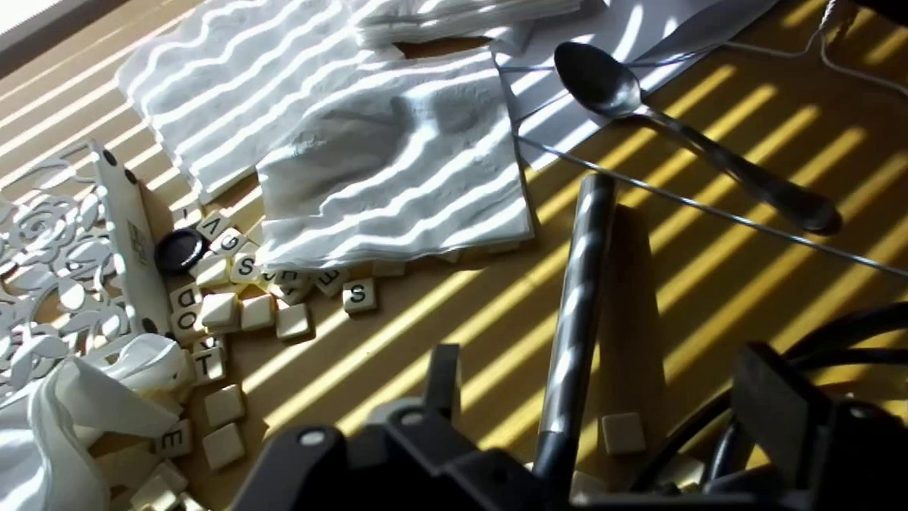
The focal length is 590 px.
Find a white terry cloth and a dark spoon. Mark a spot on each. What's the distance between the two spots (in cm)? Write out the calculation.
White terry cloth: at (393, 183), depth ≈ 36.4 cm
Dark spoon: at (600, 81), depth ≈ 37.0 cm
Offset across the image ≈ 14.4 cm
Depth offset = 37.0 − 36.4 = 0.6 cm
Total distance = √(offset across the image² + depth offset²) = √(14.4² + 0.6²) = 14.4 cm
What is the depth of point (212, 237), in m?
0.37
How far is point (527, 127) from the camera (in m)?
0.38
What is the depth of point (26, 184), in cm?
36.4
